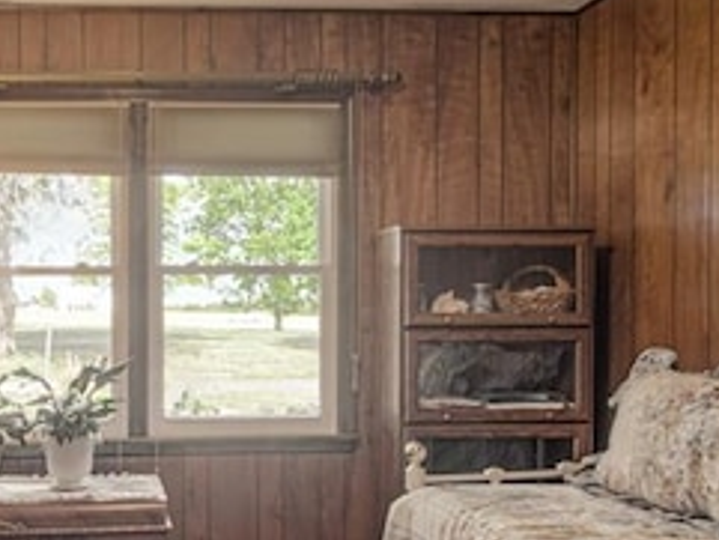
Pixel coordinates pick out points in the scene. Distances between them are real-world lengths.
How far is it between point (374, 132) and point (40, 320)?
158cm

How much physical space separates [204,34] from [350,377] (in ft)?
5.02

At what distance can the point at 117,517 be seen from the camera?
10.4 feet

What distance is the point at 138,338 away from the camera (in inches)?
153

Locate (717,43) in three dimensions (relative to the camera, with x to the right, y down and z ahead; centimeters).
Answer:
(111, -72, 344)

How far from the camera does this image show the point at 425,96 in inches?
165

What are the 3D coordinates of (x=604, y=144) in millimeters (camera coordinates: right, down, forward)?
(928, -484, 4121)

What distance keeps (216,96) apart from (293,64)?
35 cm

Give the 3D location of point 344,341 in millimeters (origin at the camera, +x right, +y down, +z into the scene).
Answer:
(-80, 304, 4118)

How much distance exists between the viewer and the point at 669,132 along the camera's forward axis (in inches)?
146

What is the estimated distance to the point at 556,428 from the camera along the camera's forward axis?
3.85 metres

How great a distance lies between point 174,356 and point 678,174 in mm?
1991

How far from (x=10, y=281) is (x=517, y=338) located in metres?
2.02

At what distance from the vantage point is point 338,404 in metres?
4.11

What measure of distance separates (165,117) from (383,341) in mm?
1274

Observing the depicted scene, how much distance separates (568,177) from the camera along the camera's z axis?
4332 millimetres

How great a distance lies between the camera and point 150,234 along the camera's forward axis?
394cm

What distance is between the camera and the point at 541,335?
12.6 feet
